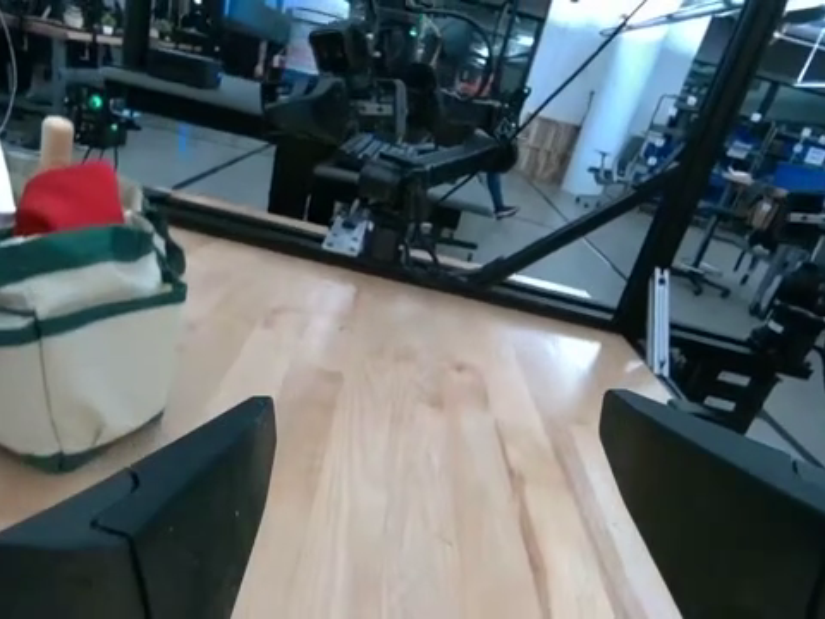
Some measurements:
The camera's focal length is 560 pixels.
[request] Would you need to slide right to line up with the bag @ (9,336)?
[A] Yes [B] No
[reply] B
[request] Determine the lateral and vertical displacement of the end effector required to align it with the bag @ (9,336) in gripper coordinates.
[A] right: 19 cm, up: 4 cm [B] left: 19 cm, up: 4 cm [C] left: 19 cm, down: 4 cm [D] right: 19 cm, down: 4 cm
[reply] C
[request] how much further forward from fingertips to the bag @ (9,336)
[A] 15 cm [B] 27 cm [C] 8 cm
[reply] A
